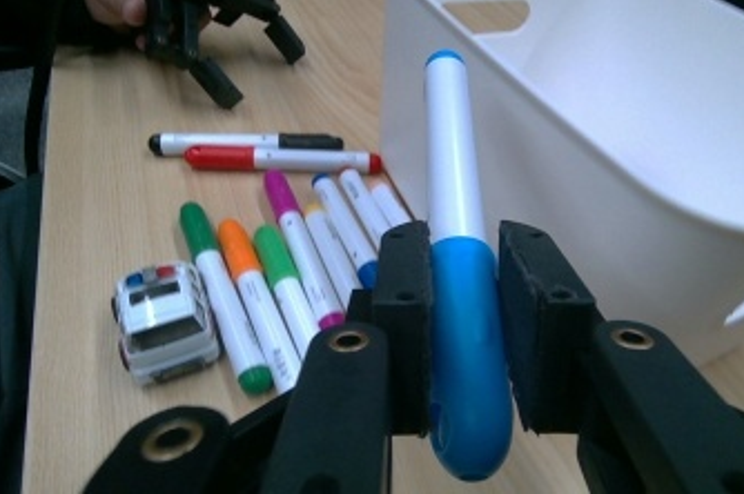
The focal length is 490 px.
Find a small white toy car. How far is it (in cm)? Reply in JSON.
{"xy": [168, 343], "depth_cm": 21.9}
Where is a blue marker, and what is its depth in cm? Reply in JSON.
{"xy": [471, 394], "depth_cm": 8.3}
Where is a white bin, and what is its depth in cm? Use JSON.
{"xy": [687, 139], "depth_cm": 31.8}
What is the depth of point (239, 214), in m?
0.315
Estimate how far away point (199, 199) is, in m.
0.320
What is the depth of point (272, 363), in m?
0.230
